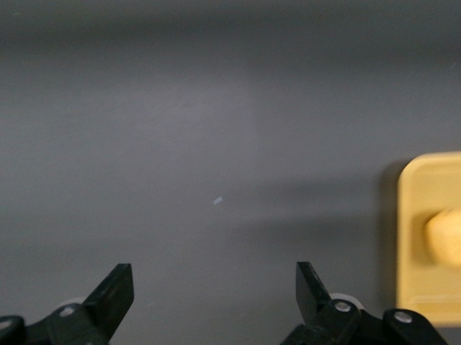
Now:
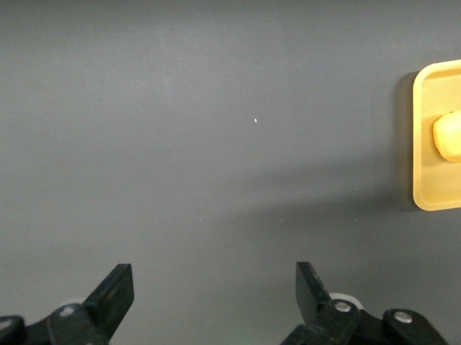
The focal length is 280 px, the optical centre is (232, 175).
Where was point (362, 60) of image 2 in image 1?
[344, 143]
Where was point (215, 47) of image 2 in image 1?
[176, 116]
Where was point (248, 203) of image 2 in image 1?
[205, 290]
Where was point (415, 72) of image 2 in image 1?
[405, 160]
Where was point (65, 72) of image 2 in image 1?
[11, 131]
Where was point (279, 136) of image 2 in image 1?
[244, 220]
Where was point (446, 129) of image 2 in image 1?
[440, 232]
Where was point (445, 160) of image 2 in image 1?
[441, 266]
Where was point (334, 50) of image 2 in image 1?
[311, 129]
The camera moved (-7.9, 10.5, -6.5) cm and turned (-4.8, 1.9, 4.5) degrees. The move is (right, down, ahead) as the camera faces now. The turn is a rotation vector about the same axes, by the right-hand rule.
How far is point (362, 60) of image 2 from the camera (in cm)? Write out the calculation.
In image 1: (344, 143)
Lens distortion: small
Without the rotation = (344, 143) rotated by (4.8, -1.9, -4.5) degrees = (331, 111)
Disparity in y = 111 - 60 = 51 px
Pixels from centre = 111 - 175 = -64 px
Depth = (focal length * move down - pixels from centre * move ahead) / disparity = (280 * 10.5 - (-64) * (-6.5)) / 51 = (2940 - 416) / 51 = 2524 / 51 = 49.5 cm
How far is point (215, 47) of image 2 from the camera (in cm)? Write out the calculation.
In image 1: (176, 116)
Lens distortion: small
Without the rotation = (176, 116) rotated by (4.8, -1.9, -4.5) degrees = (159, 96)
Disparity in x = 159 - 215 = -56 px
Pixels from centre = 159 - 232 = -73 px
Depth = (focal length * move right - pixels from centre * move ahead) / disparity = (280 * (-7.9) - (-73) * (-6.5)) / (-56) = (-2212 - 474.5) / (-56) = -2686.5 / (-56) = 48.0 cm
